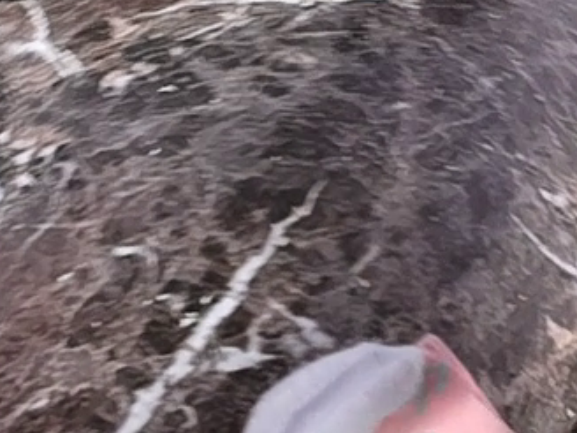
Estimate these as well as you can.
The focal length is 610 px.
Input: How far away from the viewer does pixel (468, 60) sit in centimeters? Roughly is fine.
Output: 33
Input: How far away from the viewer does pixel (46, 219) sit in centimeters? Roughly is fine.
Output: 21
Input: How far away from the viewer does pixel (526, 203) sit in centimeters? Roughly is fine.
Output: 28
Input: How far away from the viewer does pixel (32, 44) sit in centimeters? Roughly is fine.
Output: 25
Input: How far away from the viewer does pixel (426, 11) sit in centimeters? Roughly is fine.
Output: 35
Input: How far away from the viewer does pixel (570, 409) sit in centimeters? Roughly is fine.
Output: 23
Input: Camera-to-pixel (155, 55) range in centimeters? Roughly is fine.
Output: 26
